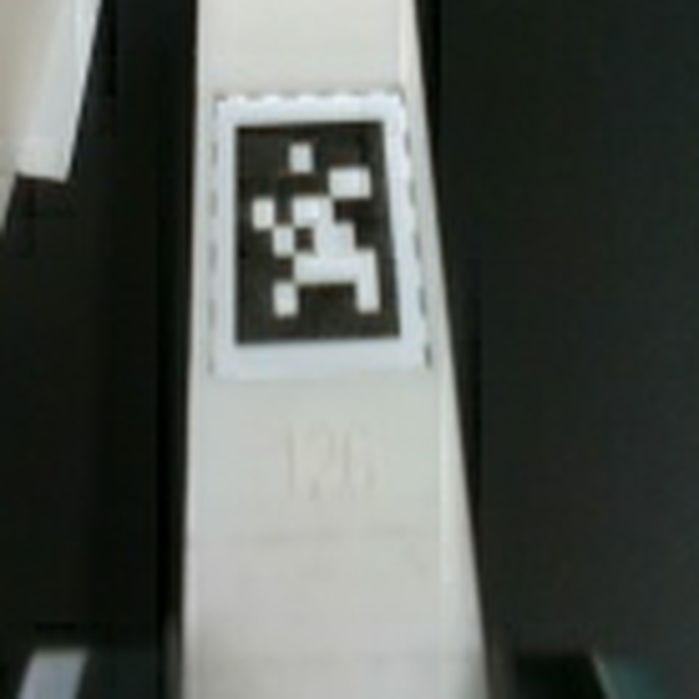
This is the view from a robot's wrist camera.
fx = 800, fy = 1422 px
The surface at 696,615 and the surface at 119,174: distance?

The distance is about 9.9 cm.

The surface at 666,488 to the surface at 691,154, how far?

approx 4.1 cm

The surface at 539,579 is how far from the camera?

Roughly 11.9 cm from the viewpoint.

